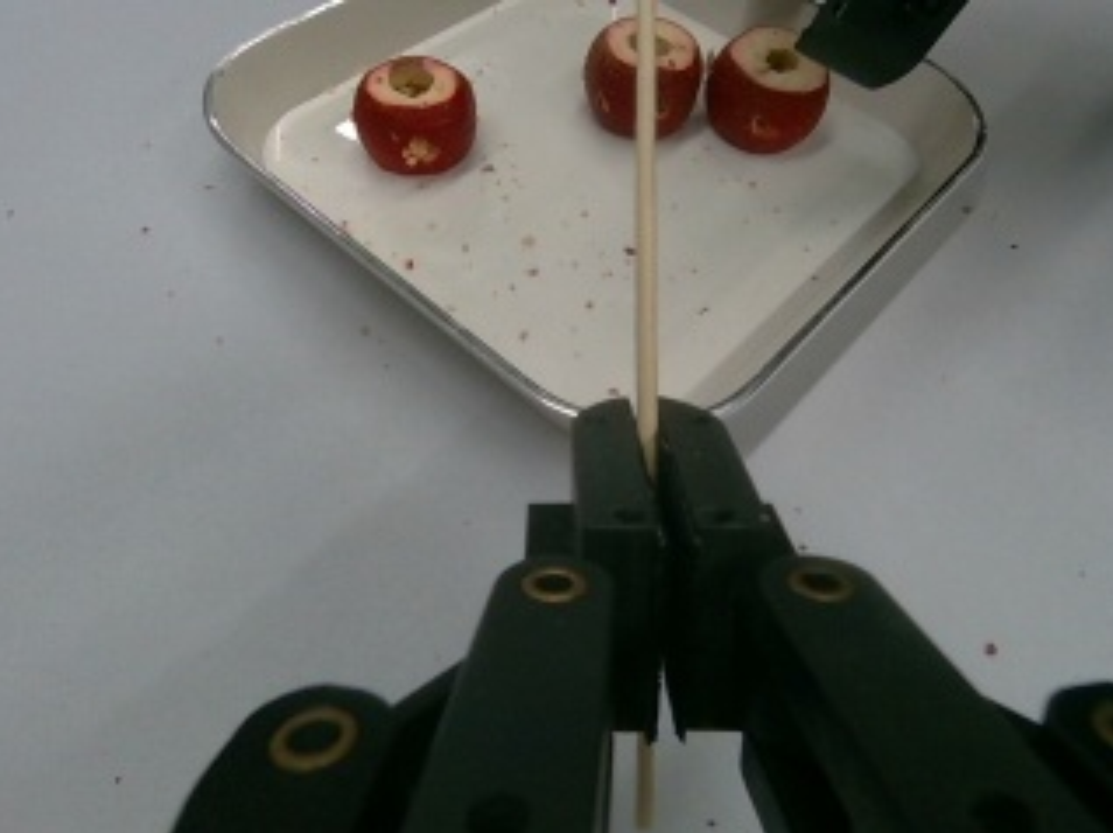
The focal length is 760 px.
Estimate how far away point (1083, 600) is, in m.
0.141
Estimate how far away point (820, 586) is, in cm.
6.9
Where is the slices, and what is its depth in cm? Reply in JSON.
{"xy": [418, 117], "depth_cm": 17.4}
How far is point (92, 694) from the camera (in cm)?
12.3
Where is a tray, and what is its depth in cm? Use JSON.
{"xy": [519, 264], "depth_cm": 17.3}
